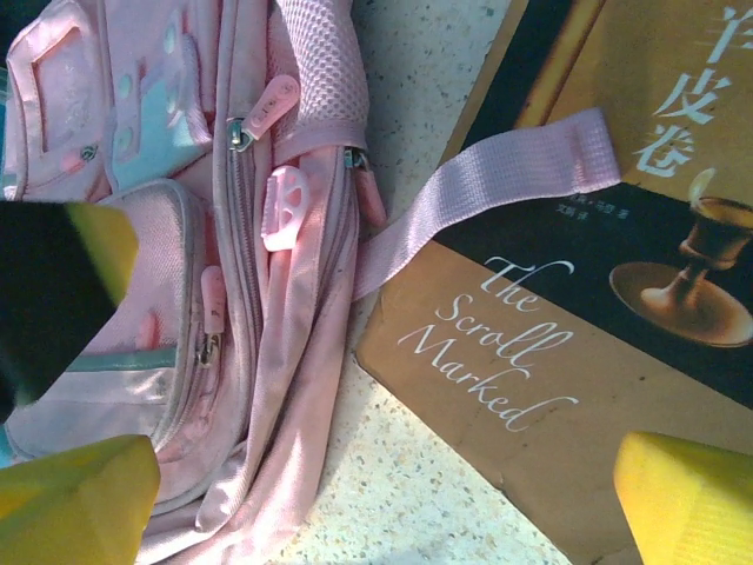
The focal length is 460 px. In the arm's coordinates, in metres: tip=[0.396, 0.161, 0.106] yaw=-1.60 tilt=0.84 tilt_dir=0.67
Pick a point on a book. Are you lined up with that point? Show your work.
Book: pixel (530, 390)
Where the gripper would land, going straight down: (519, 415)
Offset right in the picture ≈ 0.004 m
Offset up in the picture ≈ 0.008 m
Picture right, in the arm's axes = (cos(yaw), sin(yaw)) = (cos(-1.60), sin(-1.60)) = (-0.029, -1.000)
Picture up, in the arm's axes = (-sin(yaw), cos(yaw)) = (1.000, -0.029)
Move = offset right × picture right + offset up × picture up = 0.004 × (-0.029, -1.000) + 0.008 × (1.000, -0.029) = (0.008, -0.004) m
Target = tip + move = (0.396, 0.161) + (0.008, -0.004) = (0.404, 0.157) m
Distance to move = √(0.008² + (-0.004)²) = 0.009 m
Lined up (within 0.02 m)? 0.009 < 0.02, so yes
